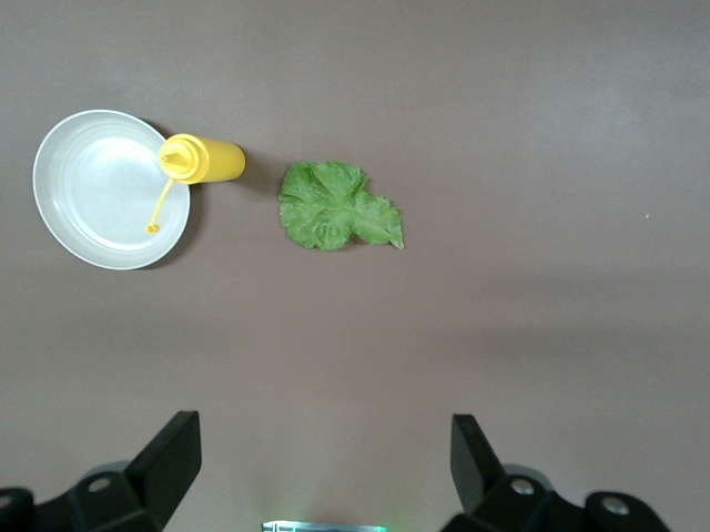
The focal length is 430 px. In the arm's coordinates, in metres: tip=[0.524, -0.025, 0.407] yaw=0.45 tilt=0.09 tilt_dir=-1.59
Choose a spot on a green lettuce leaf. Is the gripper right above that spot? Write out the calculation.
Green lettuce leaf: pixel (326, 204)
Going straight down, the gripper lands at: (359, 252)
Error right in the image ≈ -0.040 m
Error up in the image ≈ 0.064 m
Image right, in the arm's axes = (cos(yaw), sin(yaw)) = (cos(0.45), sin(0.45)) = (0.900, 0.435)
Image up, in the arm's axes = (-sin(yaw), cos(yaw)) = (-0.435, 0.900)
Move = error right · image right + error up · image up = -0.040 · (0.900, 0.435) + 0.064 · (-0.435, 0.900) = (-0.064, 0.040) m
New position = tip + move = (0.524, -0.025) + (-0.064, 0.040) = (0.460, 0.015) m
Distance to move = √((-0.064)² + 0.040²) = 0.075 m
Lined up (within 0.02 m)? 0.075 ≥ 0.02, so no
